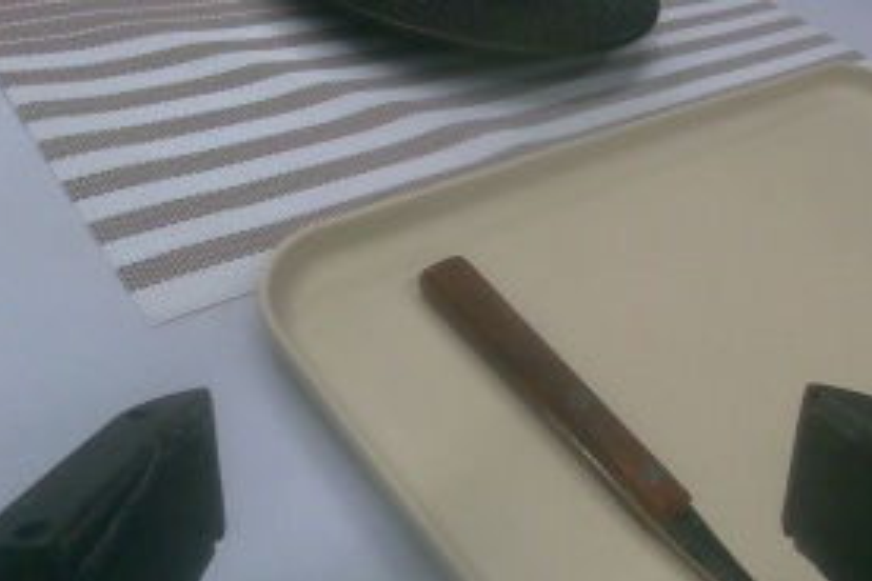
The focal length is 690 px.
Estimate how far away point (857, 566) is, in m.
0.08
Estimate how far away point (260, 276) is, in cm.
19.1
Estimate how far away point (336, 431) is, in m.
0.18
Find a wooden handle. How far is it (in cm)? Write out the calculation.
Pixel: (462, 292)
Edge pixels: (432, 266), (677, 511)
Size in pixels = √((677 - 432)² + (511 - 266)²) = 346 px
Real size ≈ 9.8 cm
Depth = focal length × real size / size in pixels = 690 × 9.8 / 346 = 19.5 cm
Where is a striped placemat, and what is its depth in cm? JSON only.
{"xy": [229, 118], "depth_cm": 25.9}
